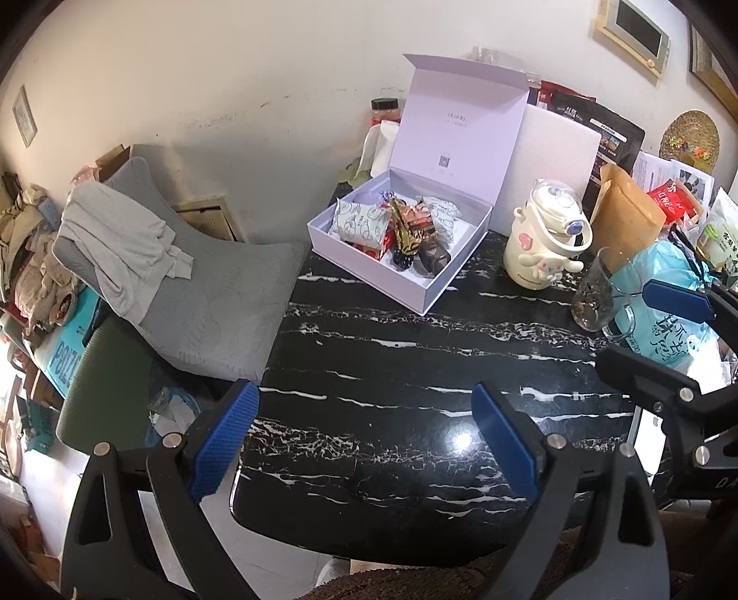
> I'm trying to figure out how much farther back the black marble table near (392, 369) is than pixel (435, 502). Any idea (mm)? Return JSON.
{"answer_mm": 109}
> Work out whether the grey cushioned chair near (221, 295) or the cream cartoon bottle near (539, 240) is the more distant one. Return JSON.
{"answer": "grey cushioned chair"}
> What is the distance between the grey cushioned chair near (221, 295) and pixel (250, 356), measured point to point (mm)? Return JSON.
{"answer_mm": 272}
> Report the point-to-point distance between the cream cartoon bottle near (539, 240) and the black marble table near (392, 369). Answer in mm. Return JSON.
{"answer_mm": 282}
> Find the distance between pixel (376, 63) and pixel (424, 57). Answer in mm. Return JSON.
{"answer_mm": 193}
